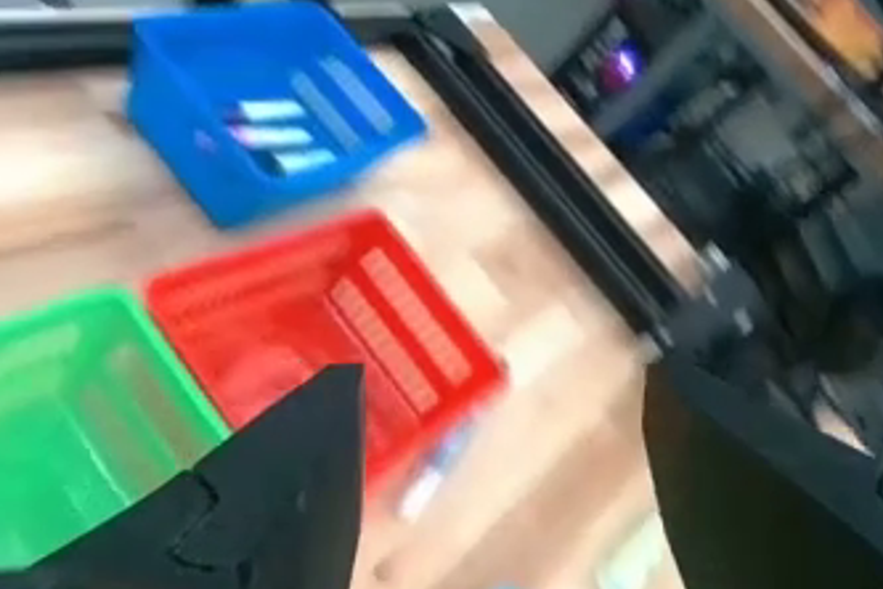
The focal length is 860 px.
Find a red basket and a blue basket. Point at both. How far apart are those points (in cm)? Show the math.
Red basket: at (327, 298), depth ≈ 46.3 cm
Blue basket: at (226, 59), depth ≈ 50.8 cm
Difference across the image ≈ 15.3 cm
Depth difference = 50.8 − 46.3 = 4.5 cm
Straight-line distance = √(difference across the image² + depth difference²) = √(15.3² + 4.5²) = 15.9 cm
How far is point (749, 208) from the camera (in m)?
2.567
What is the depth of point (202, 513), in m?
0.066
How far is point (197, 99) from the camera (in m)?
0.420
